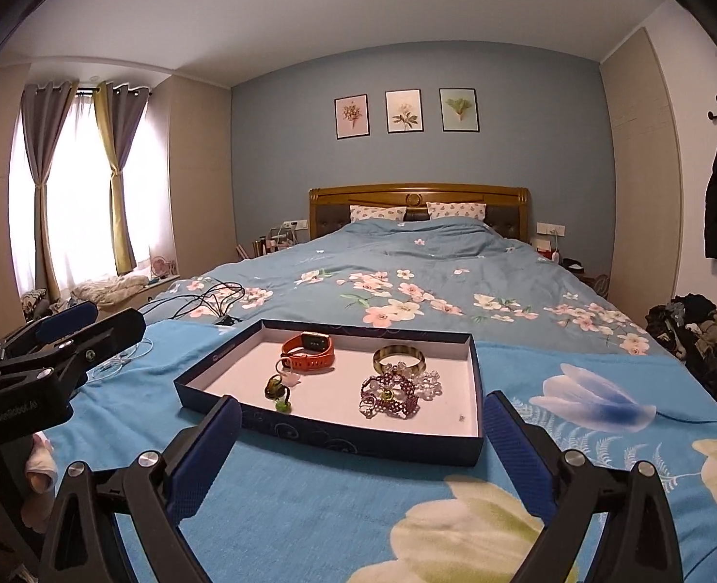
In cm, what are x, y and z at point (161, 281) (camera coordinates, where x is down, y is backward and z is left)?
(-11.3, -211.1, 165.9)

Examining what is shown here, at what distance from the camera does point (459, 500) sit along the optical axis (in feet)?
0.516

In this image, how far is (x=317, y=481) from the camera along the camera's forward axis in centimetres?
18.4

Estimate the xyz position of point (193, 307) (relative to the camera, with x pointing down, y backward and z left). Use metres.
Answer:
(0.044, -0.872, 0.542)

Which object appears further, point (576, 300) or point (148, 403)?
point (576, 300)

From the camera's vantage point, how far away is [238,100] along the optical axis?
98.24 inches

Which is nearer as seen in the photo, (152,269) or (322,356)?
(322,356)

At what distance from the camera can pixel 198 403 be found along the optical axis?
0.251m

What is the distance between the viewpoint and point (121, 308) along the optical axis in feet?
5.512

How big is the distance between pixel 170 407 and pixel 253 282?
3.054 feet

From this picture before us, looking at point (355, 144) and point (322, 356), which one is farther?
point (355, 144)

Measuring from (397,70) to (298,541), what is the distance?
9.136 feet

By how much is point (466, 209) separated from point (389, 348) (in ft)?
6.111

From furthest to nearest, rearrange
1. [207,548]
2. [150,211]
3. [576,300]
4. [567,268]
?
[150,211]
[567,268]
[576,300]
[207,548]

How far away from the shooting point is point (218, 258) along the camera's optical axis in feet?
8.942

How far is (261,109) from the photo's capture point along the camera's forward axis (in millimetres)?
2464

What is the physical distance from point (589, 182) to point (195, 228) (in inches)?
134.51

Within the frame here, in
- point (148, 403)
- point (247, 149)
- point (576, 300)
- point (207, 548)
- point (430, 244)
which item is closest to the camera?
point (207, 548)

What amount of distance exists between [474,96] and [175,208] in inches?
103.28

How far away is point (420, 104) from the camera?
6.712 feet

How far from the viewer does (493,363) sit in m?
0.322

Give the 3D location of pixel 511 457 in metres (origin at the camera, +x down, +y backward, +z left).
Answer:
(0.054, -0.077, -0.051)

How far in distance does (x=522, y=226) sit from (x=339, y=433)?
7.397ft
